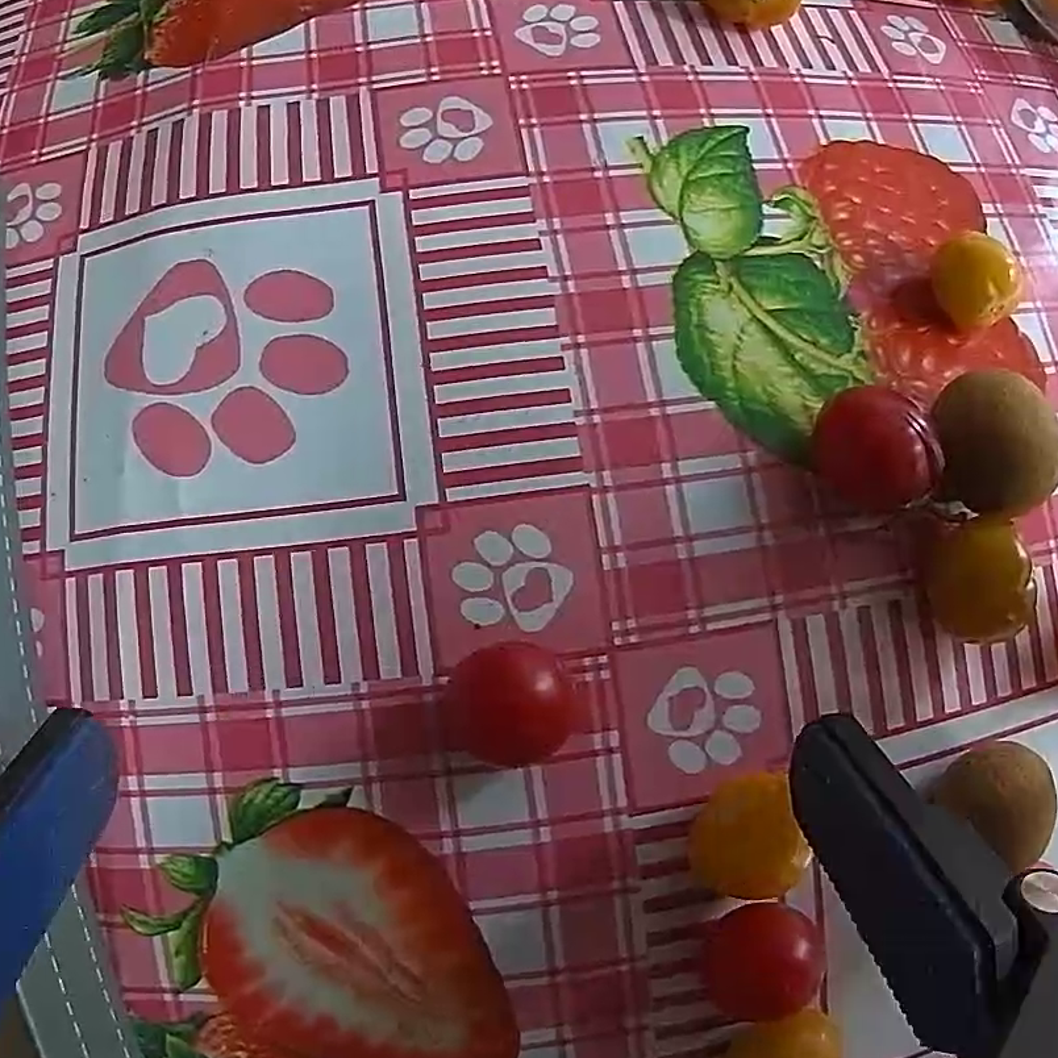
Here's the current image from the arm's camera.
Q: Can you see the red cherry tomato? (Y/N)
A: Y
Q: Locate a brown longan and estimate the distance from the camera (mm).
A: column 998, row 788, 104mm
